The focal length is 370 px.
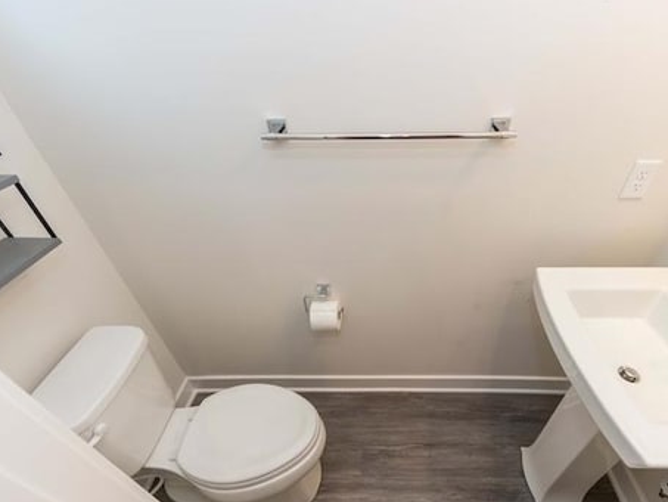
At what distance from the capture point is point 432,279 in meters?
1.35

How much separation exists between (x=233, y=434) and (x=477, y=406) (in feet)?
3.53

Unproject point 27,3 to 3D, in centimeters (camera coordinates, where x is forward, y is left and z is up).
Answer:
(101, 69, 56)

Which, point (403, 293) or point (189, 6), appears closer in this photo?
point (189, 6)

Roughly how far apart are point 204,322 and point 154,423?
0.45 m

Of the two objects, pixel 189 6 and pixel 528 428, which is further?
pixel 528 428

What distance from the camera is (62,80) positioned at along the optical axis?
111cm

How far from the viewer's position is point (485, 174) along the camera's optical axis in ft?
3.57

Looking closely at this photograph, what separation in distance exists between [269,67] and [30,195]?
785 millimetres

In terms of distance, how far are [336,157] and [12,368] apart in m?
1.04

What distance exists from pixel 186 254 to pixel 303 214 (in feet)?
1.56

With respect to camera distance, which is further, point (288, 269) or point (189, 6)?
point (288, 269)

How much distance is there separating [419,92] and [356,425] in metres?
1.40

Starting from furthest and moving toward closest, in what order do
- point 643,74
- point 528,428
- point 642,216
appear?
point 528,428 > point 642,216 > point 643,74

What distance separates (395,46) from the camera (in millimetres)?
930

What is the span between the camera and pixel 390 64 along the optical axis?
3.14 feet

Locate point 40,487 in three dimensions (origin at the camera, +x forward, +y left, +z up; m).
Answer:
(0.43, 0.31, -0.26)

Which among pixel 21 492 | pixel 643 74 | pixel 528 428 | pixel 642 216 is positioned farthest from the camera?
pixel 528 428

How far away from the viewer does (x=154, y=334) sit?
5.49 feet

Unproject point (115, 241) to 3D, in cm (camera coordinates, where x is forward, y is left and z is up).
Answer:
(142, 74, 2)

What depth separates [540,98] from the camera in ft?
3.08

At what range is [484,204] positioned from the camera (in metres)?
1.14

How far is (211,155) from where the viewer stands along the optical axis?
1.18 meters
